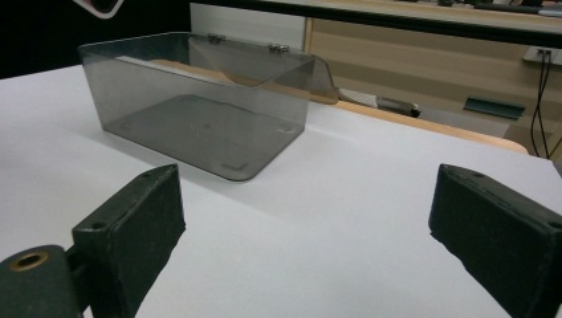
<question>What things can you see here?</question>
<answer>A see-through grey container with hinges, two dark gripper fingers, a table, some dark cables and an outlet on the right, and a shelf or ledge in the background.</answer>
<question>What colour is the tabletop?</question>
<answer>White.</answer>
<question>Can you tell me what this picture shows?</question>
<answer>A gripper's two dark fingers reach over a table where a transparent, smoky-grey container is sitting, with a beige background behind it.</answer>
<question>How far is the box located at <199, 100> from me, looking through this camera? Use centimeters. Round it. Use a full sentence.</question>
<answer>From the viewpoint of this photo, the box located at <199, 100> is 25 cm away.</answer>
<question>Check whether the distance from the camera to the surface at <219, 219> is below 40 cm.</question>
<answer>yes</answer>
